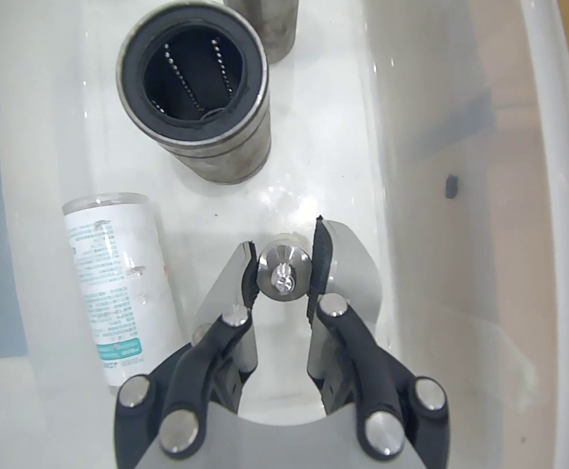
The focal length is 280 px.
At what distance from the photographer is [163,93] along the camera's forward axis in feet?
0.348

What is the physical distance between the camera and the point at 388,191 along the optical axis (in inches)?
6.30

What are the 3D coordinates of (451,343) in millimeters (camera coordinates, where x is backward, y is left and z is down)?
(-122, -78, 51)

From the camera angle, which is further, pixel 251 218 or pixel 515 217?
pixel 251 218

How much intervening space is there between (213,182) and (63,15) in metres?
0.136

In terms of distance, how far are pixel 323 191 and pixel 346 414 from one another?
123mm

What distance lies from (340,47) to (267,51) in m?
0.046

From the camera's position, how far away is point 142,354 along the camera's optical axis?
0.126 meters

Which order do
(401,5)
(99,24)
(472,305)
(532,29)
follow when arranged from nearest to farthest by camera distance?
(532,29) < (472,305) < (401,5) < (99,24)

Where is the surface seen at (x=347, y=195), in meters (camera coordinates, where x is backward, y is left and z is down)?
(-0.162, -0.037, -0.024)

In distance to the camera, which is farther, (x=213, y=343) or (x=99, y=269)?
(x=99, y=269)

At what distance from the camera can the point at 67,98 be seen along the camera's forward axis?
0.158 metres

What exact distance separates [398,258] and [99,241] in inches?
6.10

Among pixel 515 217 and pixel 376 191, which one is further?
pixel 376 191

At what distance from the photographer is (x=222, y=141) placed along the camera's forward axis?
3.61 inches

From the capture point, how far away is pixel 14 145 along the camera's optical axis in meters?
0.157

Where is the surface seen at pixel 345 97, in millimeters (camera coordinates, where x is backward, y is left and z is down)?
(-161, -36, -82)

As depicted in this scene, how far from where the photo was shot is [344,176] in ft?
0.531

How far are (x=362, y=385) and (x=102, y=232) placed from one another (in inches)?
4.86

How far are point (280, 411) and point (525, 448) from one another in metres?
0.124

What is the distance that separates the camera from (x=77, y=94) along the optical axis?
0.519ft

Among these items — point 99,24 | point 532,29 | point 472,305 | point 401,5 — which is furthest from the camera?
point 99,24

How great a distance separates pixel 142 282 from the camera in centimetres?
13.0
